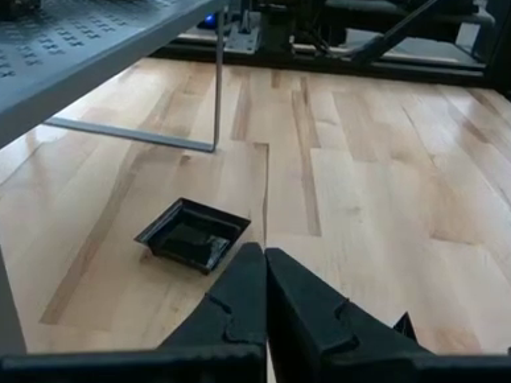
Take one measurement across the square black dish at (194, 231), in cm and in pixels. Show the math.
Real size ≈ 6.2 cm
Opposite edges: (154, 220), (230, 247)
Size in pixels = √((230 − 154)² + (247 − 220)²) = 81 px
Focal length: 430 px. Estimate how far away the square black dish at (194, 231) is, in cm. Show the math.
Distance from the camera = focal length × real size / size in pixels = 430 × 6.2 / 81 = 32.9 cm
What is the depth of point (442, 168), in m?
0.461
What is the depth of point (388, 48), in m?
0.791
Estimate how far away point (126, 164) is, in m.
0.427
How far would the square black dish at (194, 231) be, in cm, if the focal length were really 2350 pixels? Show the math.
Distance from the camera = focal length × real size / size in pixels = 2350 × 6.2 / 81 = 179.9 cm
